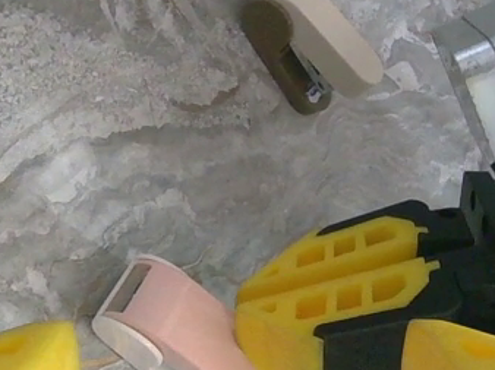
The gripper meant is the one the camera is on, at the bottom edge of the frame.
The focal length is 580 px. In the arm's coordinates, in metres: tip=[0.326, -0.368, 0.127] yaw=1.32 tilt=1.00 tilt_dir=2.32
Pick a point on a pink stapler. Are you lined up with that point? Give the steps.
Pink stapler: pixel (158, 319)
Going straight down, the gripper lands at: (4, 344)
Error right in the picture ≈ 0.035 m
Error up in the picture ≈ 0.008 m
Picture right, in the arm's axes = (cos(yaw), sin(yaw)) = (cos(1.32), sin(1.32)) = (0.248, 0.969)
Picture up, in the arm's axes = (-sin(yaw), cos(yaw)) = (-0.969, 0.248)
Move = error right × picture right + error up × picture up = 0.035 × (0.248, 0.969) + 0.008 × (-0.969, 0.248) = (0.001, 0.036) m
Target = tip + move = (0.326, -0.368) + (0.001, 0.036) = (0.327, -0.332) m
Length of the move = √(0.001² + 0.036²) = 0.036 m
Lined up (within 0.02 m)? 0.036 ≥ 0.02, so no
